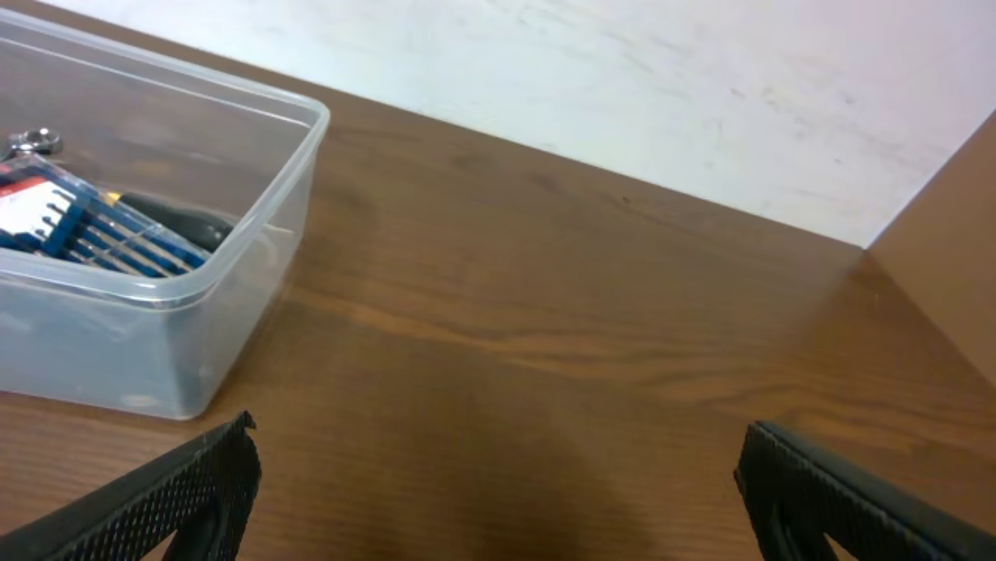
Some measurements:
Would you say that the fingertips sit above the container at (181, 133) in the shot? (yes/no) No.
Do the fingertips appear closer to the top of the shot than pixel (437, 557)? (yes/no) Yes.
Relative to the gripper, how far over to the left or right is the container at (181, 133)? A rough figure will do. Left 20 centimeters.
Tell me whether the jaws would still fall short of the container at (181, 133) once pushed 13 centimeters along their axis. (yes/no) Yes.
